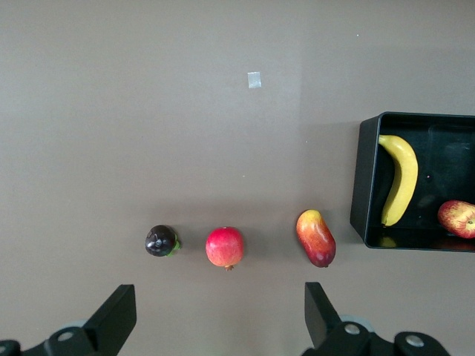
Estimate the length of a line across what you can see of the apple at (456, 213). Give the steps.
Physical size: about 6.8 cm
Endpoints: (456, 200), (456, 235)
Size in the image = 235 - 200 = 35 px
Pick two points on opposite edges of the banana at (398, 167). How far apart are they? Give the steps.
Physical size: about 16.1 cm
Endpoints: (397, 136), (400, 218)
Size in the image = sqrt((400 - 397)^2 + (218 - 136)^2) = 82 px
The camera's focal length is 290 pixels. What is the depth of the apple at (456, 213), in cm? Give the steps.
Distance from the camera = focal length * physical size / size in the image = 290 * 6.8 / 35 = 56.3 cm
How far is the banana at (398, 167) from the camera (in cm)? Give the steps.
Distance from the camera = focal length * physical size / size in the image = 290 * 16.1 / 82 = 56.9 cm
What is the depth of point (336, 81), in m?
0.562
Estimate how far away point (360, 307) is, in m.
0.634
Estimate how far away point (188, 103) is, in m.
0.569
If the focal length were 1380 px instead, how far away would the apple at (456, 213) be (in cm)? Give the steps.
Distance from the camera = focal length * physical size / size in the image = 1380 * 6.8 / 35 = 268.1 cm
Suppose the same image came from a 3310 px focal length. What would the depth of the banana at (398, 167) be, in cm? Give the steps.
Distance from the camera = focal length * physical size / size in the image = 3310 * 16.1 / 82 = 649.9 cm
